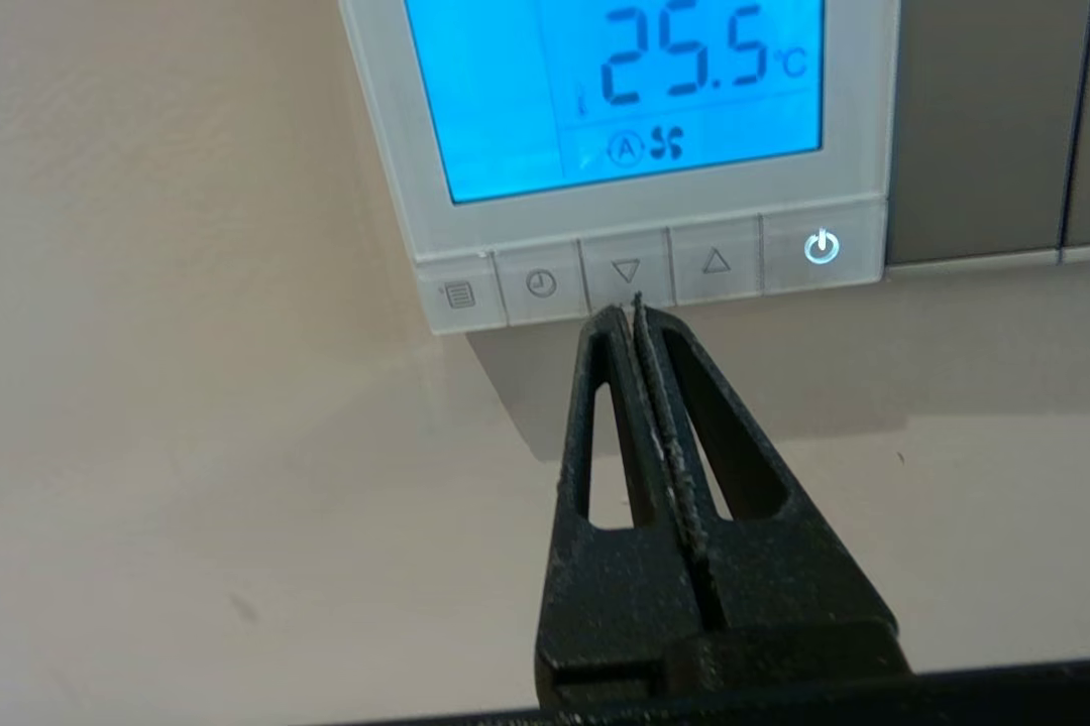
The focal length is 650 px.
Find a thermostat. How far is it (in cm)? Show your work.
Pixel: (633, 142)
Opposite edges: (385, 166), (888, 166)
Apparent span = 888 - 385 = 503 px
Actual span ≈ 8.4 cm
Distance from the camera = focal length · actual span / apparent span = 650 · 8.4 / 503 = 10.9 cm
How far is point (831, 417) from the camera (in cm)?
14.6
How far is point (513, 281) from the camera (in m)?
0.119
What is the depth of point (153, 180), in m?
0.132
